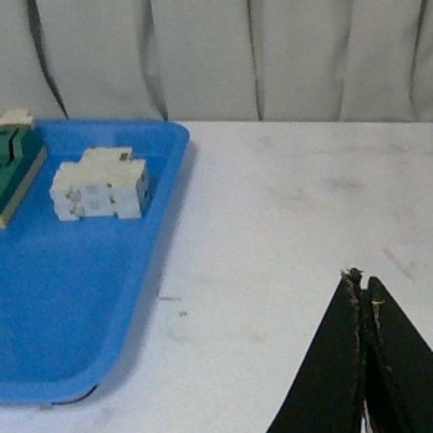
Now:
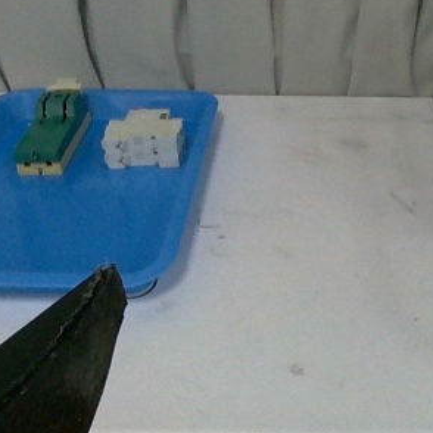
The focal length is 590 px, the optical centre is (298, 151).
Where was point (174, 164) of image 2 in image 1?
[135, 214]
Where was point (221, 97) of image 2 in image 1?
[195, 126]
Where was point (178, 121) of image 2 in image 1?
[140, 163]
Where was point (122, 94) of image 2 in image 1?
[82, 126]
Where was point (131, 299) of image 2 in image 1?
[66, 406]
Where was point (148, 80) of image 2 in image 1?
[113, 106]
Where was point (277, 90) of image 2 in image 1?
[260, 115]
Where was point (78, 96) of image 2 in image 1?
[29, 131]
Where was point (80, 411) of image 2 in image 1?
on the gripper
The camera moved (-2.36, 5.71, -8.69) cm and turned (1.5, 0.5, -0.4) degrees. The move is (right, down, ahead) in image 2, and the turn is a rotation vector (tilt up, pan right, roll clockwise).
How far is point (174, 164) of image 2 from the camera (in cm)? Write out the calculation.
Same point in image 1: (135, 214)
Lens distortion: small
Corrected for the turn = (135, 214) rotated by (-1.5, -0.5, 0.4) degrees = (128, 229)
Shift in y = 229 - 164 = 65 px
Pixels from centre = 229 - 151 = 78 px
Depth = (focal length * move down - pixels from centre * move ahead) / shift = (590 * 5.71 - 78 * (-8.69)) / 65 = (3368.9 - (-677.82)) / 65 = 4046.72 / 65 = 62.3 cm
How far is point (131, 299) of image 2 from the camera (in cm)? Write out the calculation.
Same point in image 1: (66, 406)
Lens distortion: small
Corrected for the turn = (66, 406) rotated by (-1.5, -0.5, 0.4) degrees = (55, 424)
Shift in y = 424 - 299 = 125 px
Pixels from centre = 424 - 151 = 273 px
Depth = (focal length * move down - pixels from centre * move ahead) / shift = (590 * 5.71 - 273 * (-8.69)) / 125 = (3368.9 - (-2372.37)) / 125 = 5741.27 / 125 = 45.9 cm
